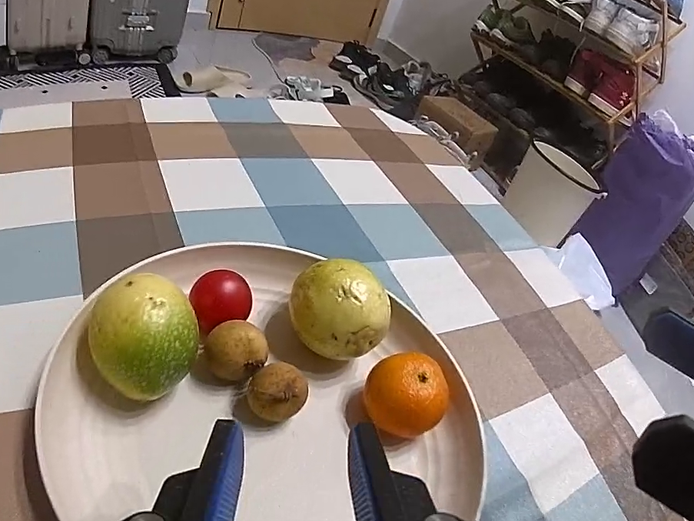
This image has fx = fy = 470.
Which direction, right or left, would a robot push the green-yellow fruit seen at column 141, row 325 to get it to the packed shoe rack seen at column 649, row 61?

right

Does the green-yellow fruit seen at column 141, row 325 measure narrower than 2cm? Yes or no?

no

The packed shoe rack seen at column 649, row 61 doesn't move, so does the green-yellow fruit seen at column 141, row 325 have to travel farther from the camera or closer to the camera to get to it?

farther

Using the packed shoe rack seen at column 649, row 61 as the origin, is the green-yellow fruit seen at column 141, row 325 up or down along the image's vertical axis?

down

